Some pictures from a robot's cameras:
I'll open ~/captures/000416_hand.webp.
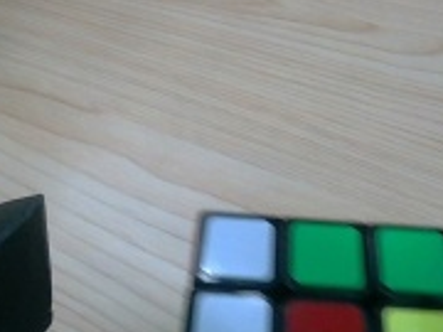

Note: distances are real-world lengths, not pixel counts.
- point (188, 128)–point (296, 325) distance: 4.7 inches
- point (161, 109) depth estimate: 8.5 inches
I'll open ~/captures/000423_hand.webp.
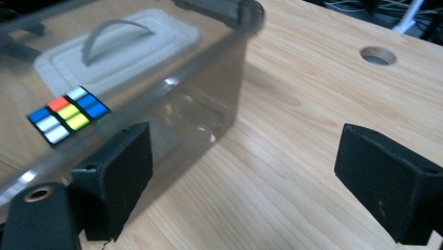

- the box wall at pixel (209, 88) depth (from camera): 7.7 inches
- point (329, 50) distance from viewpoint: 13.9 inches
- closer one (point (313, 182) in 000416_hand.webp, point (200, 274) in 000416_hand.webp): point (200, 274) in 000416_hand.webp
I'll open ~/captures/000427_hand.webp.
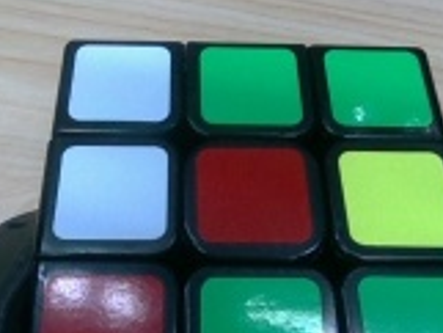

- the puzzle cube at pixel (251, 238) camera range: 2.7 inches
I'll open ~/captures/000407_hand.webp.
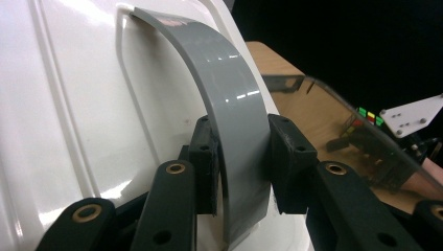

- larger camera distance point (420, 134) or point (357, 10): point (357, 10)
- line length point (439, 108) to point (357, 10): 24.6 inches
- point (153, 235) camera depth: 1.8 inches
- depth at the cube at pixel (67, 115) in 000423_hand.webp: 8.1 inches
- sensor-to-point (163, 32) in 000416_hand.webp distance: 9.6 inches
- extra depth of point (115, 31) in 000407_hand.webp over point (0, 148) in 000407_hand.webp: 1.8 inches
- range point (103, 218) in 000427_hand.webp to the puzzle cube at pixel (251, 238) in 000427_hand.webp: 0.7 inches
